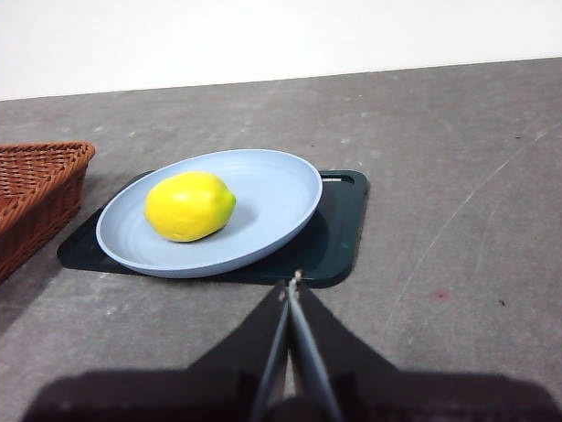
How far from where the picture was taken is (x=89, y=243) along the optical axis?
39.3cm

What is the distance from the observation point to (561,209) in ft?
1.09

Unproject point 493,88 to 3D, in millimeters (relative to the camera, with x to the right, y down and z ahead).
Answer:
(295, -171, 571)

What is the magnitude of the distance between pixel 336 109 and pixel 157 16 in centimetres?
39.7

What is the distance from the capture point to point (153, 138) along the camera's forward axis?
0.61m

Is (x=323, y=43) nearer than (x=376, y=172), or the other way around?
(x=376, y=172)

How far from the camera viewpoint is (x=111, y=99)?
0.81 meters

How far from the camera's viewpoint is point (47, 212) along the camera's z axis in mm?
389

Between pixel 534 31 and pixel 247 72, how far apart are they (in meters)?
0.48

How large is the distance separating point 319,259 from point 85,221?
24.5 cm

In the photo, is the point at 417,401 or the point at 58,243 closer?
the point at 417,401

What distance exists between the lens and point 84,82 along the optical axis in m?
0.86

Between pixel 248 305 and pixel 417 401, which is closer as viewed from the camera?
pixel 417 401

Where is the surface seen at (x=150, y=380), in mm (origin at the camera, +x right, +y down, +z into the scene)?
(-18, 23, 56)

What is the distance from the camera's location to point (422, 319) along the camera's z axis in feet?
0.87

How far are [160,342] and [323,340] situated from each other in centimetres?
22.4

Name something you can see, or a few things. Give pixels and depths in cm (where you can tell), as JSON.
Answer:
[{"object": "brown wicker basket", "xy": [26, 189]}, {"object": "flat black tray", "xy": [342, 222], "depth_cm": 35.6}, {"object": "light blue plate", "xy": [274, 189], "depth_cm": 40.8}, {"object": "yellow lemon", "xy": [189, 206], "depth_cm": 33.3}]

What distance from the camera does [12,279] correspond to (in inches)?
14.54
